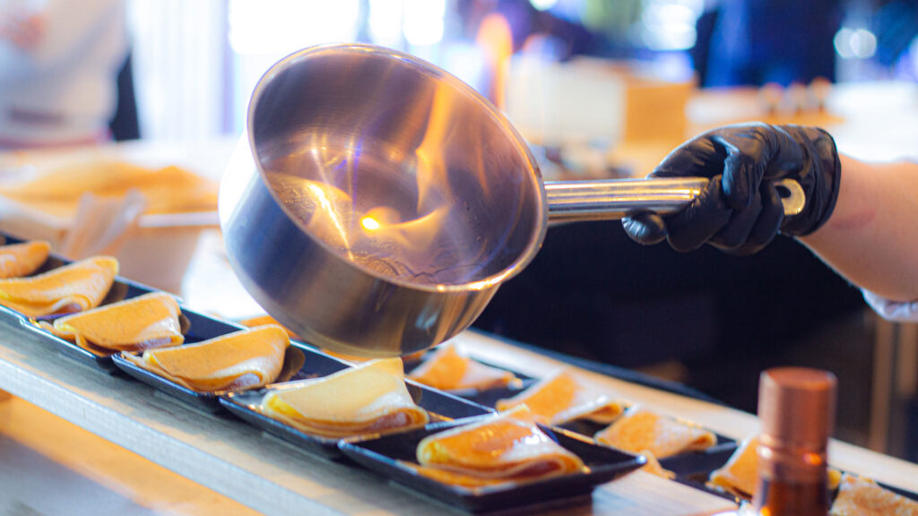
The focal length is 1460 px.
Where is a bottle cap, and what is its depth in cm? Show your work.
Position in the image: (797, 405)
Endpoints: (760, 375), (831, 432)
Size in the image = √((831 − 760)² + (432 − 375)²) = 91 px
Real size ≈ 3.7 cm
Distance = focal length × real size ÷ size in the image = 1460 × 3.7 ÷ 91 = 59.4 cm
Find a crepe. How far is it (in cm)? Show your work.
Position in the image: (347, 402)
Endpoints: (261, 406), (426, 411)
Size in the image = √((426 − 261)² + (411 − 406)²) = 165 px
Real size ≈ 9.1 cm
Distance = focal length × real size ÷ size in the image = 1460 × 9.1 ÷ 165 = 80.5 cm
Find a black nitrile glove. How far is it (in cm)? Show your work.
Position in the image: (743, 187)
Endpoints: (624, 227), (837, 156)
Size in the image = √((837 − 624)² + (227 − 156)²) = 225 px
Real size ≈ 14.2 cm
Distance = focal length × real size ÷ size in the image = 1460 × 14.2 ÷ 225 = 92.1 cm
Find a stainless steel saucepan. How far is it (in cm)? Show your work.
Position in the image: (394, 200)
Endpoints: (224, 195), (798, 210)
Size in the image = √((798 − 224)² + (210 − 195)²) = 574 px
Real size ≈ 31.3 cm
Distance = focal length × real size ÷ size in the image = 1460 × 31.3 ÷ 574 = 79.6 cm
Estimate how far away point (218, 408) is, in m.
0.830
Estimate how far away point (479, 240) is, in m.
0.800
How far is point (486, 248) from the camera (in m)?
0.793
